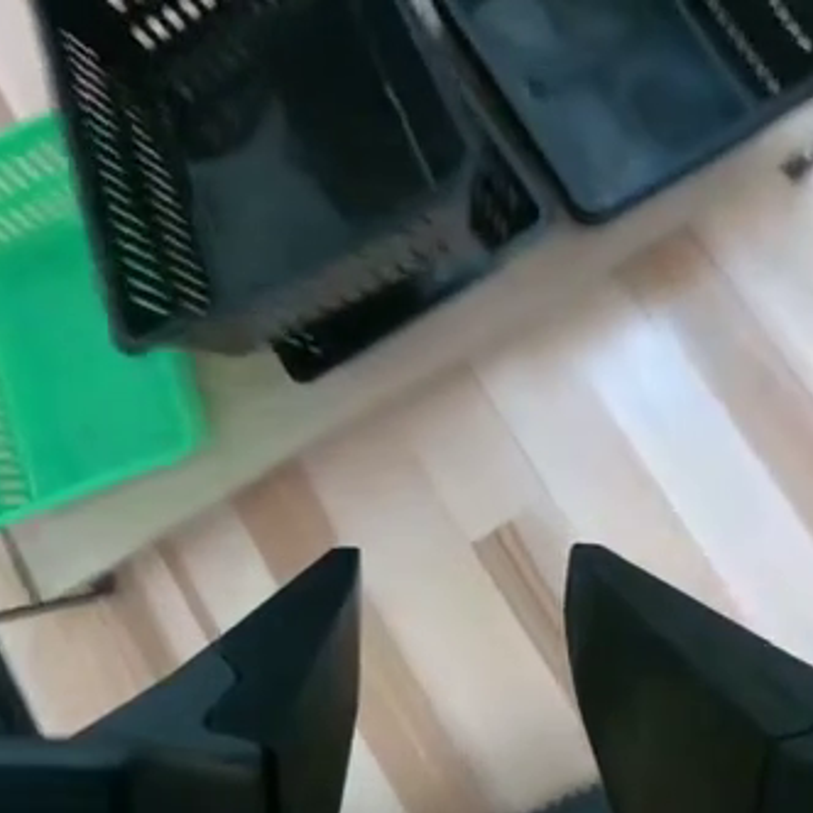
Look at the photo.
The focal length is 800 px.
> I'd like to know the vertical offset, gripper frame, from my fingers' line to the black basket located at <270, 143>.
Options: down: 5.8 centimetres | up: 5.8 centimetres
up: 5.8 centimetres
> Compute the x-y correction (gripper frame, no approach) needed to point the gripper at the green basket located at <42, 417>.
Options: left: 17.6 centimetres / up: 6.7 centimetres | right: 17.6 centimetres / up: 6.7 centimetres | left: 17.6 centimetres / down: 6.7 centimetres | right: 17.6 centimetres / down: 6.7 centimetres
left: 17.6 centimetres / down: 6.7 centimetres
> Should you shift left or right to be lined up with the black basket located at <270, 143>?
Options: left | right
left
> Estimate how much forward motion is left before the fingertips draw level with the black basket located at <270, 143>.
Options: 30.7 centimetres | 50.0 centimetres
30.7 centimetres
